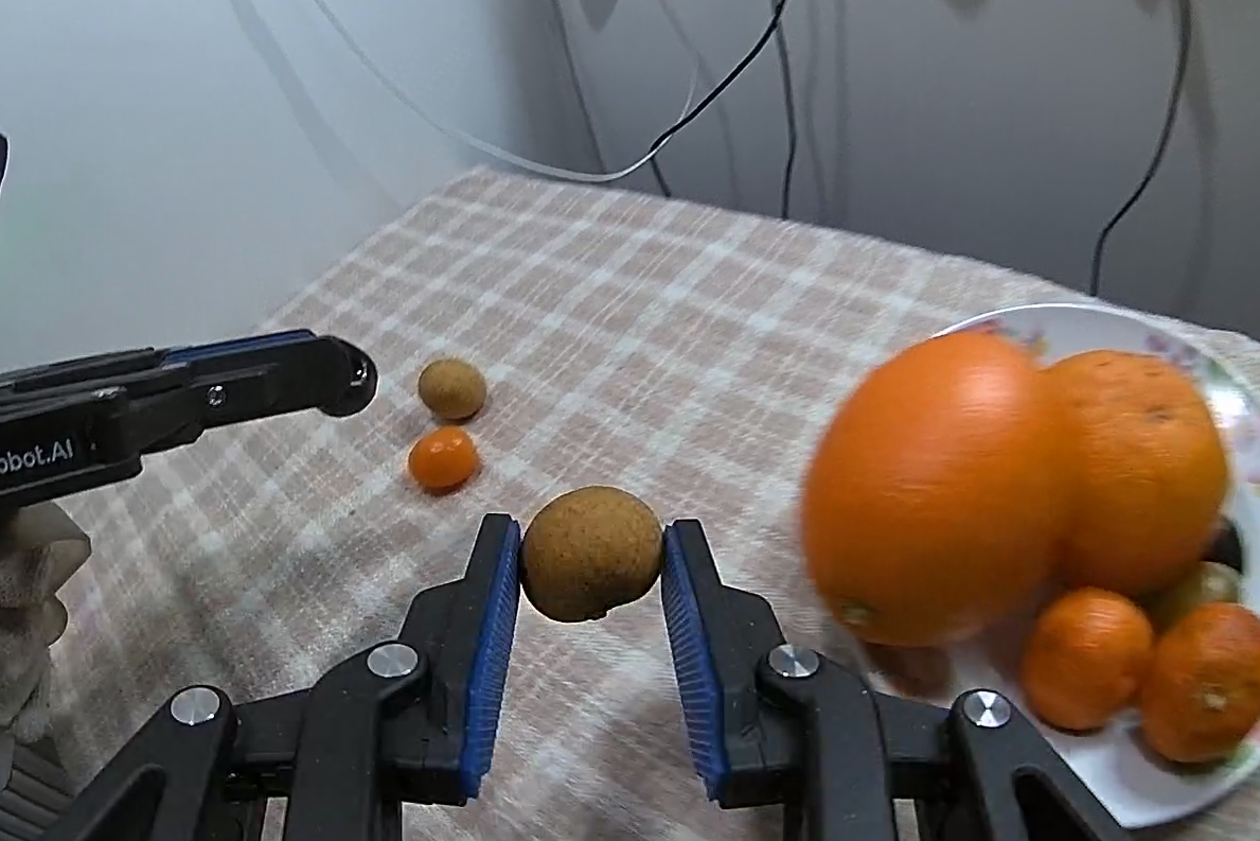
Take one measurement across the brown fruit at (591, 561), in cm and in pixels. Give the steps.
Physical size ≈ 2.4 cm
Endpoints: (591, 487), (591, 618)
Apparent size = 618 - 487 = 131 px
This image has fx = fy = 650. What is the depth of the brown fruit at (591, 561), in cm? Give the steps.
Distance from the camera = focal length × physical size / apparent size = 650 × 2.4 / 131 = 11.9 cm
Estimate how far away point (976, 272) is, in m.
0.268
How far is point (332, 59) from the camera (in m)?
0.404
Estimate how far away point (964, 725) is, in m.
0.061
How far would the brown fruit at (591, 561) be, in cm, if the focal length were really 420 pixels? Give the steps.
Distance from the camera = focal length × physical size / apparent size = 420 × 2.4 / 131 = 7.7 cm
